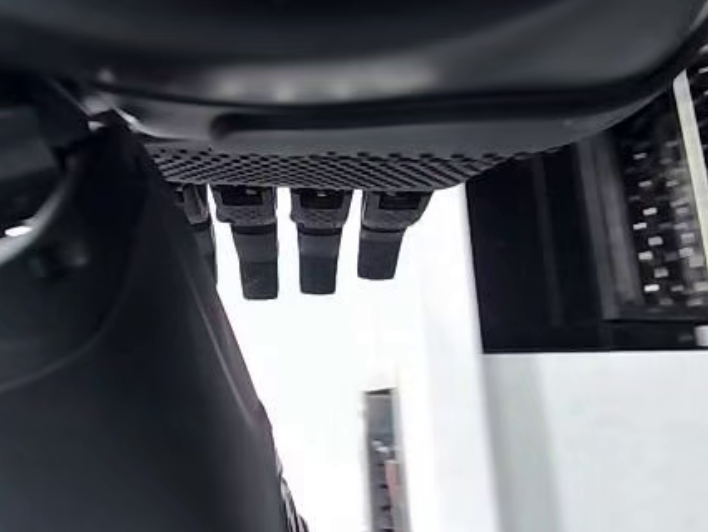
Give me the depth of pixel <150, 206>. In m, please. 0.058
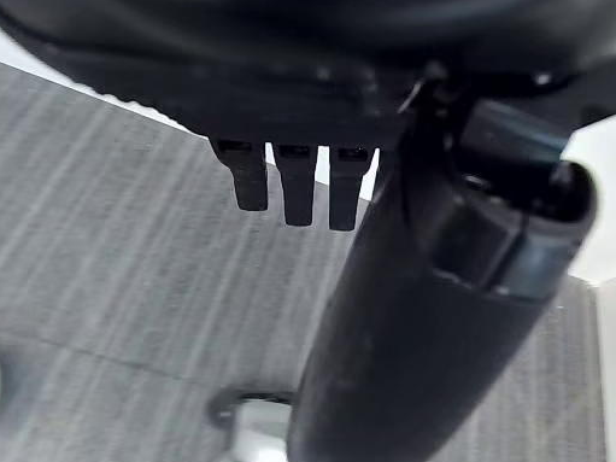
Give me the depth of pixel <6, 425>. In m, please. 0.559
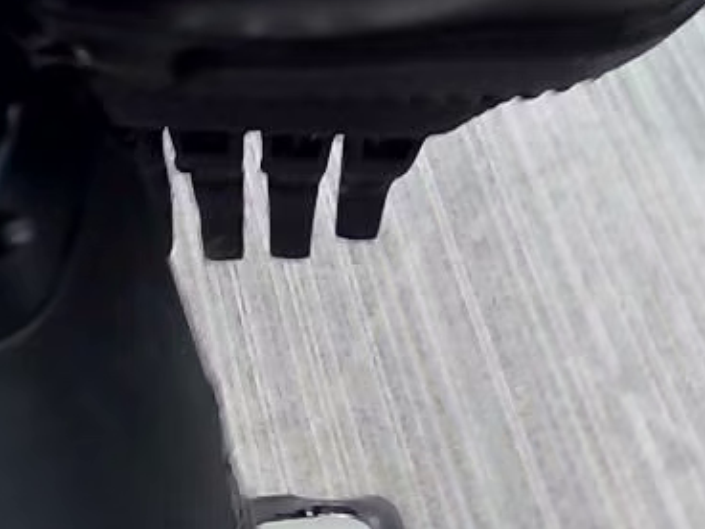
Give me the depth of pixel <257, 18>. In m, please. 0.054
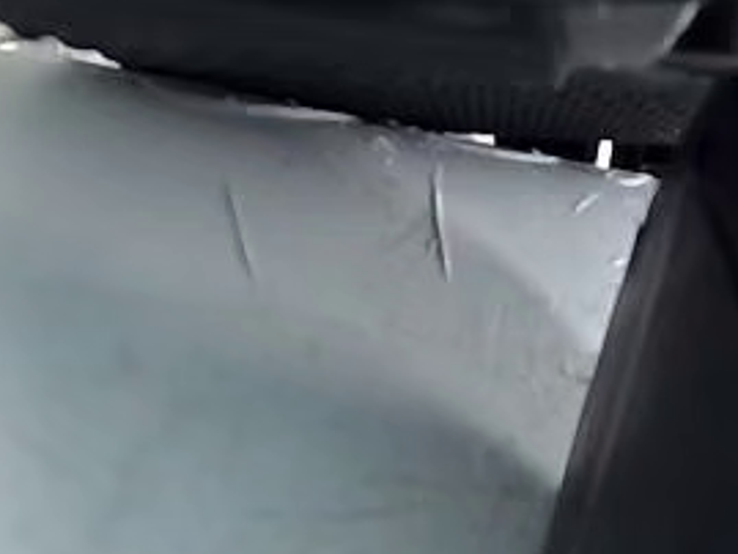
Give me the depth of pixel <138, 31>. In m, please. 0.070
